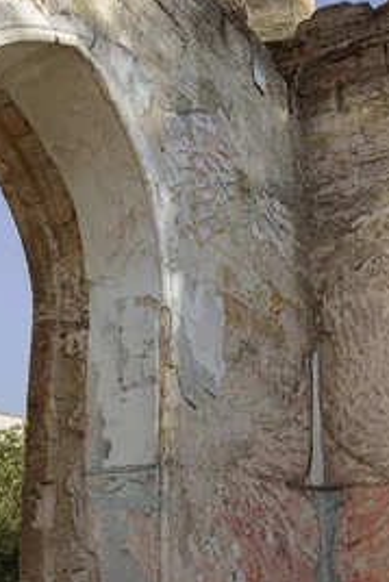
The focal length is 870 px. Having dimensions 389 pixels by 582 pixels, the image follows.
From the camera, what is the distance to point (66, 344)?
3.89 metres

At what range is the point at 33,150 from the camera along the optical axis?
3985 mm

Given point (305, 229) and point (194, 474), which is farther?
point (305, 229)

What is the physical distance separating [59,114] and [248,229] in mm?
1228

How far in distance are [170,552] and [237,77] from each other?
2715 mm

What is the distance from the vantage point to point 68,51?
3595 mm

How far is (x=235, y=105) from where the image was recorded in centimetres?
482

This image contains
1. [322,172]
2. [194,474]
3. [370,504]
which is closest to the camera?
[194,474]

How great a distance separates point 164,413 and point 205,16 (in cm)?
226

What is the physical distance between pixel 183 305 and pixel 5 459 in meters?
13.7

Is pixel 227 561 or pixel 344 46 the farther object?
pixel 344 46

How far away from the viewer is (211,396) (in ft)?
13.0

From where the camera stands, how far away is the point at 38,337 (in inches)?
156

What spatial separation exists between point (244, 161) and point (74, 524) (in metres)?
2.17

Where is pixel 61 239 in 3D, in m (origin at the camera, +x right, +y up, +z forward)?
(-0.59, 0.22, 4.04)

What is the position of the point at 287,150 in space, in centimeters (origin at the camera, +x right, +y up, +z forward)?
(57, 85, 535)

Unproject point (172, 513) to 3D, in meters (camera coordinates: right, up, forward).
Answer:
(-0.09, -0.88, 3.43)

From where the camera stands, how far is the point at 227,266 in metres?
4.34

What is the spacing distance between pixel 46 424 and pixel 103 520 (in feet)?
1.70

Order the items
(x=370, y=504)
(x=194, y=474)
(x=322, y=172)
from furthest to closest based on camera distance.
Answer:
(x=322, y=172), (x=370, y=504), (x=194, y=474)

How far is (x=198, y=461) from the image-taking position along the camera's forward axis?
3.72 metres

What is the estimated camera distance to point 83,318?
3880mm

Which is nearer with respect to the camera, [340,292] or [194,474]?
[194,474]
